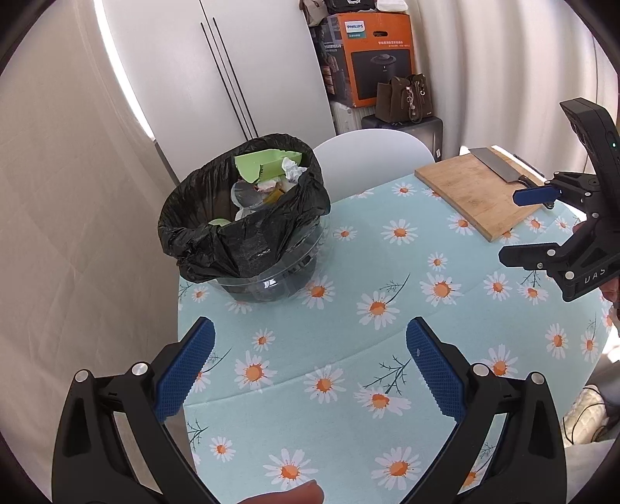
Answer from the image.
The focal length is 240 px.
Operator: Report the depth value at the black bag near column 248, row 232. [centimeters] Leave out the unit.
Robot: 23.6
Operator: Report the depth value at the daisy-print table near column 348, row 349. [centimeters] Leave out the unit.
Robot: 30.1
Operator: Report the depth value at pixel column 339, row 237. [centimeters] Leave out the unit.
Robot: 43.7
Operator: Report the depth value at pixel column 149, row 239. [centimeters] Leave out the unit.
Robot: 71.9
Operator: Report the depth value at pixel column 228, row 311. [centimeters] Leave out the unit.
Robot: 38.7
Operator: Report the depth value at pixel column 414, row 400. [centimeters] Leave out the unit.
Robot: 23.1
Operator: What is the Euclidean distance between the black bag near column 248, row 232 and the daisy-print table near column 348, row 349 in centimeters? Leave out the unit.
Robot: 20.0
